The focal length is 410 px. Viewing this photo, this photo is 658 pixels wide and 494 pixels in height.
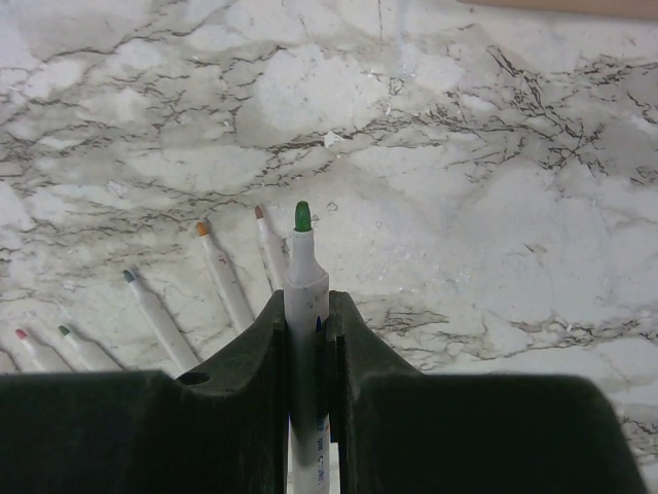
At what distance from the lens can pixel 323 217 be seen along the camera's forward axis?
231 mm

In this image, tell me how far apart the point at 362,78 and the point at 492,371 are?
19.8 cm

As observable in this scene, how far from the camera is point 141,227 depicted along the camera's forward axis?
23.1 cm

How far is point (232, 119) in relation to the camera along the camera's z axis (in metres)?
0.21

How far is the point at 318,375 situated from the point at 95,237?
0.603 feet

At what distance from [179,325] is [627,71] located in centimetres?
29.0

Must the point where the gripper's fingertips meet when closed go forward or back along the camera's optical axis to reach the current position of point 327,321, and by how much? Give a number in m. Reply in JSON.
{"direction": "back", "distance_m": 0.037}

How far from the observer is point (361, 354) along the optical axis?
0.285 ft

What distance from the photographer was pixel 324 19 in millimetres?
201

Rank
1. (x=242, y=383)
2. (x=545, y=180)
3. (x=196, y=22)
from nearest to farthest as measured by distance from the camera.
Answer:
1. (x=242, y=383)
2. (x=196, y=22)
3. (x=545, y=180)

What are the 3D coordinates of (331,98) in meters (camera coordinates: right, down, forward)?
(0.000, -0.079, 0.212)

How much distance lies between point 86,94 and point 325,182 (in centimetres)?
13.3

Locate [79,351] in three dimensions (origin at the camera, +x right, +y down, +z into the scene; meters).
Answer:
(-0.159, 0.065, 0.253)

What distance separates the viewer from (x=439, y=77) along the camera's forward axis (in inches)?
8.29

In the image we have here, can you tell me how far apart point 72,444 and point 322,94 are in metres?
0.21

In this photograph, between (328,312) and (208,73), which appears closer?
(328,312)

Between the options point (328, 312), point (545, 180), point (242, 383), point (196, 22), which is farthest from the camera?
point (545, 180)

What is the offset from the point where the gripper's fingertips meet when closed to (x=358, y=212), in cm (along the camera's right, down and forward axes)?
(2.2, -3.9, 8.2)

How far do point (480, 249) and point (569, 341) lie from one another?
0.09 metres

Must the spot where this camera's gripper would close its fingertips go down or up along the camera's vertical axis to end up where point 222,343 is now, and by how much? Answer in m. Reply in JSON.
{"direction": "down", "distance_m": 0.041}

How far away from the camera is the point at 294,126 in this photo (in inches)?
8.52

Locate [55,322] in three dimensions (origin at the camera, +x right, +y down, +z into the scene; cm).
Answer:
(-17.1, 4.6, 24.8)

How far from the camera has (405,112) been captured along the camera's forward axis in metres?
0.21

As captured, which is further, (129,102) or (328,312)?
(129,102)

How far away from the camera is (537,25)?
204mm

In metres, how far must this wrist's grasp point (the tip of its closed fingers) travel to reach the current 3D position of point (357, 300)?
0.10

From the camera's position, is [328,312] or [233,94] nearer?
[328,312]
